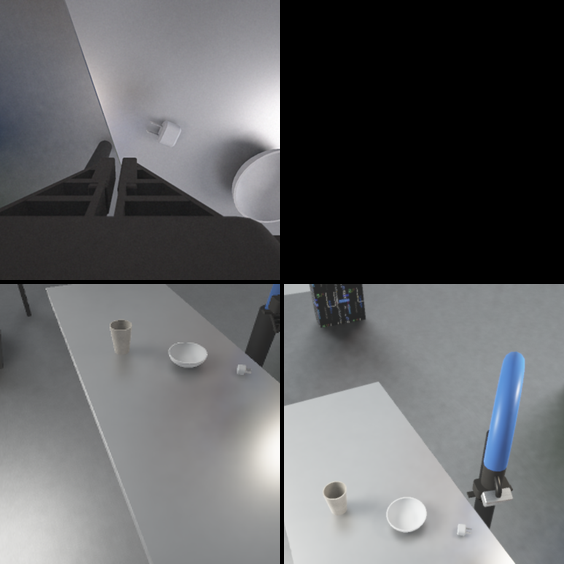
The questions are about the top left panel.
(1) Does the TCP fall short of the bowl after 73mm along its heading? Return a boolean.
Solution: true
(2) In the direction the gripper is pointing, how far off is the plug?
Solution: 117mm
(3) Sideways distance, fingertips to the bowl?
Solution: right by 222mm
(4) State the lateral offset of the plug with respect to the gripper tips.
Solution: right by 47mm
(5) Homework: in the wrist camera image, how far above or below the gripper axis is the bowl?
Solution: down by 106mm
